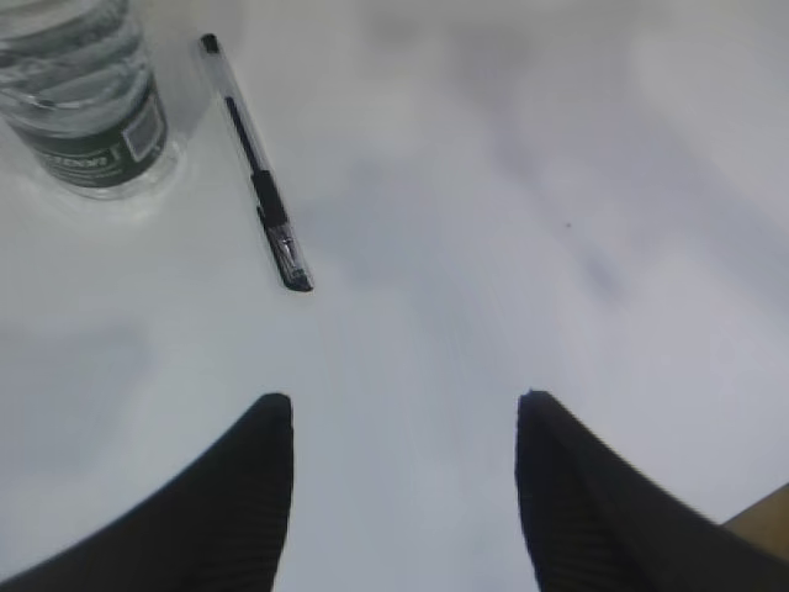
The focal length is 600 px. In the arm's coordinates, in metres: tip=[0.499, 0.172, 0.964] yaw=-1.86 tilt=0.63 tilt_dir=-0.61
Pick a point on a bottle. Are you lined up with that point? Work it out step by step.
Bottle: pixel (80, 101)
Going straight down, the gripper lands at: (315, 422)
Error right in the picture: about -0.094 m
Error up in the picture: about 0.110 m
Picture right, in the arm's axes = (cos(yaw), sin(yaw)) = (cos(-1.86), sin(-1.86)) = (-0.285, -0.958)
Picture up, in the arm's axes = (-sin(yaw), cos(yaw)) = (0.958, -0.285)
Move = error right * picture right + error up * picture up = -0.094 * (-0.285, -0.958) + 0.110 * (0.958, -0.285) = (0.132, 0.059) m
Target = tip + move = (0.499, 0.172) + (0.132, 0.059) = (0.631, 0.231) m
Length of the move = sqrt(0.132^2 + 0.059^2) = 0.145 m
Lined up (within 0.02 m)? 0.145 >= 0.02, so no
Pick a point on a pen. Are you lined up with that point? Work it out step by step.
Pen: pixel (273, 215)
Going straight down, the gripper lands at: (315, 422)
Error right in the picture: about -0.026 m
Error up in the picture: about 0.104 m
Picture right, in the arm's axes = (cos(yaw), sin(yaw)) = (cos(-1.86), sin(-1.86)) = (-0.285, -0.958)
Picture up, in the arm's axes = (-sin(yaw), cos(yaw)) = (0.958, -0.285)
Move = error right * picture right + error up * picture up = -0.026 * (-0.285, -0.958) + 0.104 * (0.958, -0.285) = (0.107, -0.005) m
Target = tip + move = (0.499, 0.172) + (0.107, -0.005) = (0.606, 0.167) m
Length of the move = sqrt(0.107^2 + (-0.005)^2) = 0.107 m
Lined up (within 0.02 m)? 0.107 >= 0.02, so no
